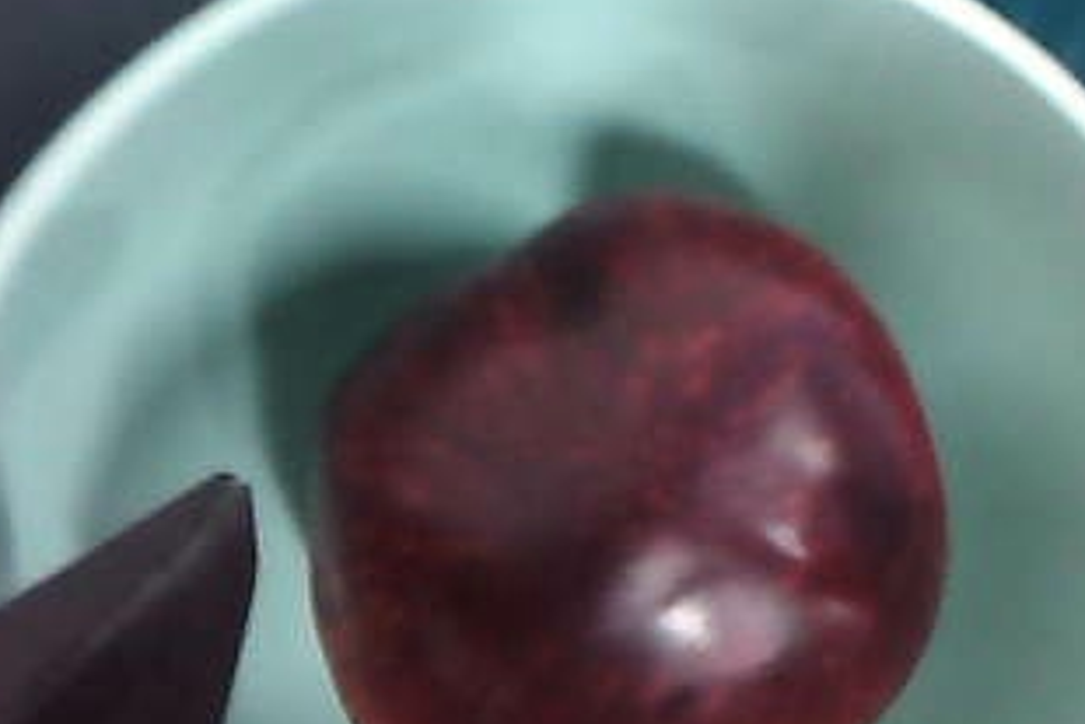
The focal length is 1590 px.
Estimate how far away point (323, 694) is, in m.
0.179
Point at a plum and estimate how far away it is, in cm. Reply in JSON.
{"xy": [631, 526], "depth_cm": 13.7}
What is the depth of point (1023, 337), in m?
0.170
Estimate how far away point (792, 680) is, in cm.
14.0
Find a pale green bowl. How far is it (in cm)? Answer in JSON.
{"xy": [1062, 302], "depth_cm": 16.5}
